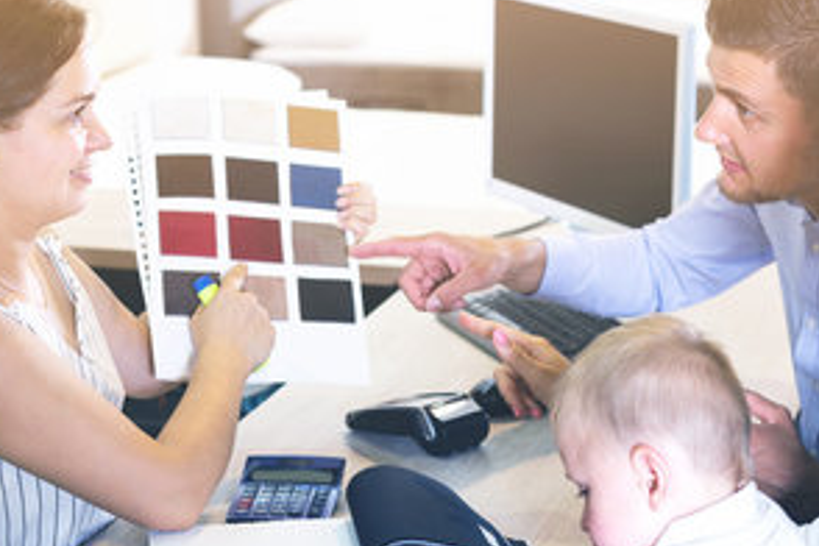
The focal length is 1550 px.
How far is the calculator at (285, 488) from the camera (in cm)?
162.6
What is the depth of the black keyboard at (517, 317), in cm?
225.6
